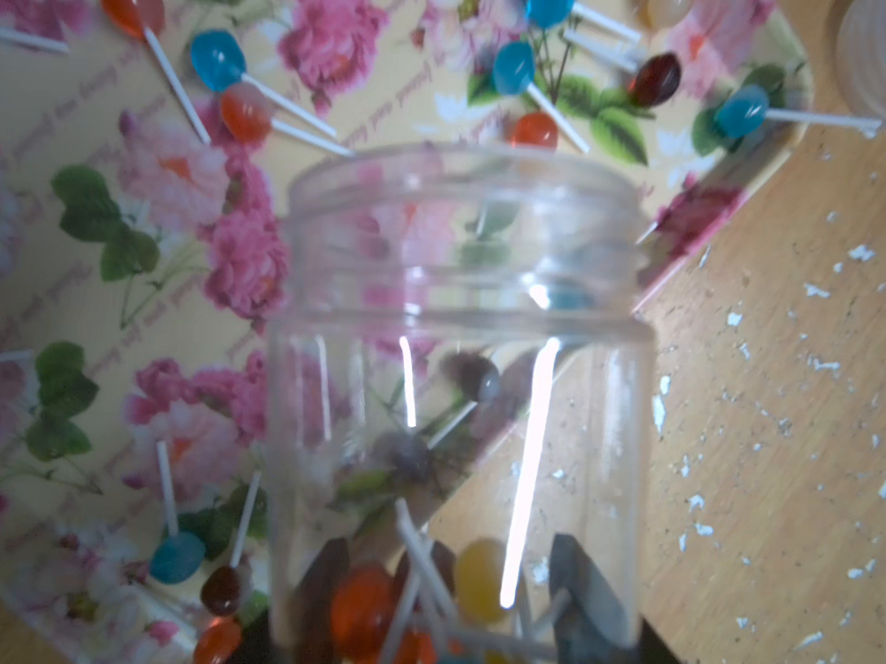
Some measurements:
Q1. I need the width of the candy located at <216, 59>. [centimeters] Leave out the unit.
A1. 1.4

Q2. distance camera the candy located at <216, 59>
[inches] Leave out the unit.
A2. 4.4

